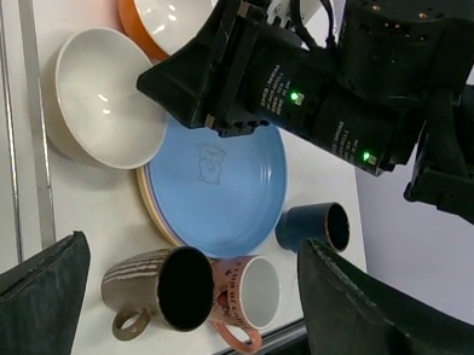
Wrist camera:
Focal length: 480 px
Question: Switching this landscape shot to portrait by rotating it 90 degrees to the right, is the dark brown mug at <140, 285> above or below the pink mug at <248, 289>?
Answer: above

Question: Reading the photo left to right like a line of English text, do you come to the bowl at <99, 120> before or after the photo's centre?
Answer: before

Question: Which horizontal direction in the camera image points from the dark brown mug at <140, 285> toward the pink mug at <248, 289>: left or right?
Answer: right

